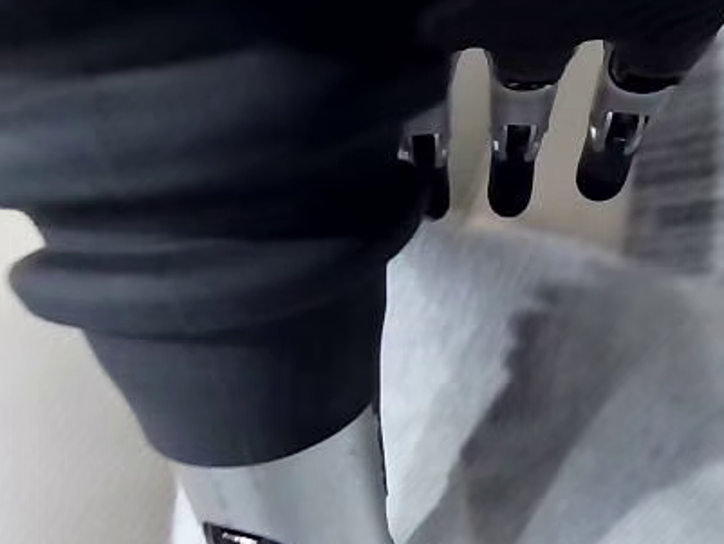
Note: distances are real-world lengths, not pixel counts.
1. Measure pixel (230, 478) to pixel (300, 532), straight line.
~1.2cm
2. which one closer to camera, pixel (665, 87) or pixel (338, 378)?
Should be pixel (338, 378).
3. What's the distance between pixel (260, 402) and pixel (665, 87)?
About 11.7cm, straight-line.
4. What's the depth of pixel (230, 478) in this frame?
Somewhere near 6.4cm.
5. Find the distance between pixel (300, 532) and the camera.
It's roughly 6.7cm from the lens.
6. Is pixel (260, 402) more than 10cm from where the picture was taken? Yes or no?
no
